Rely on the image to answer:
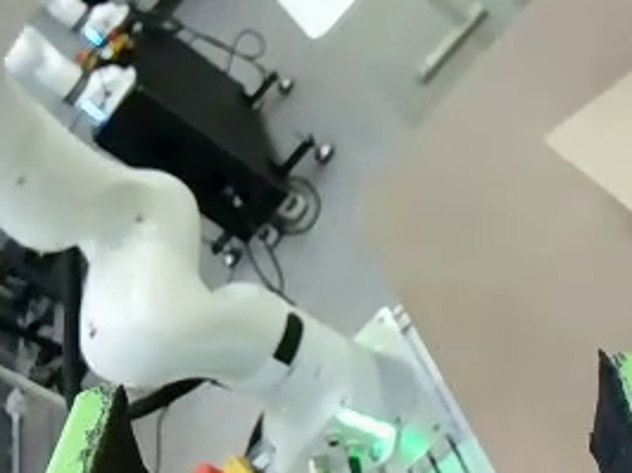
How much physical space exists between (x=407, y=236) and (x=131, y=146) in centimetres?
180.4

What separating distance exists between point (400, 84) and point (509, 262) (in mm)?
2298

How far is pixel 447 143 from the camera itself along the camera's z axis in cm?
94.7

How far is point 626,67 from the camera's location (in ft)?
2.585

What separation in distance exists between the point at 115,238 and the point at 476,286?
1.108 feet

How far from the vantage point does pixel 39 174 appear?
2.302ft

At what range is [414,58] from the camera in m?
3.037

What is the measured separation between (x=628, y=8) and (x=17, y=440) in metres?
3.557

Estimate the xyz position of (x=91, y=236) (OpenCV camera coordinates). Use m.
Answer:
(-0.207, 0.001, 0.781)

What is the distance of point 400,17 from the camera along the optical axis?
10.765 feet

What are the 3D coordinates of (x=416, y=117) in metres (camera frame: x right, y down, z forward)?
(0.332, -0.389, 2.820)

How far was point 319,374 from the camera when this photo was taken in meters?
0.904

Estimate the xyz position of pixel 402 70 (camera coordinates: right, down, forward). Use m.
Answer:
(0.311, -0.595, 3.059)

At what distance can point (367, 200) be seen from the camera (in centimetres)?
100.8

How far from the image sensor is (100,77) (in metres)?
2.618

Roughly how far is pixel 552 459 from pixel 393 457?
1.055 ft

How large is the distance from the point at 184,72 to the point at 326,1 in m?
1.454

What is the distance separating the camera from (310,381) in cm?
89.9
